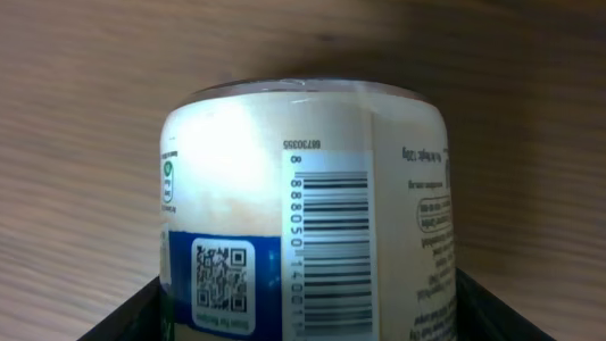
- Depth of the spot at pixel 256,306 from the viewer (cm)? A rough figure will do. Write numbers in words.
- Six centimetres
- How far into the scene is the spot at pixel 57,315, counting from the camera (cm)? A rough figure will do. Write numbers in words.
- Thirteen centimetres
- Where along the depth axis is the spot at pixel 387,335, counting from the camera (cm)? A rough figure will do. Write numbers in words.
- Seven centimetres
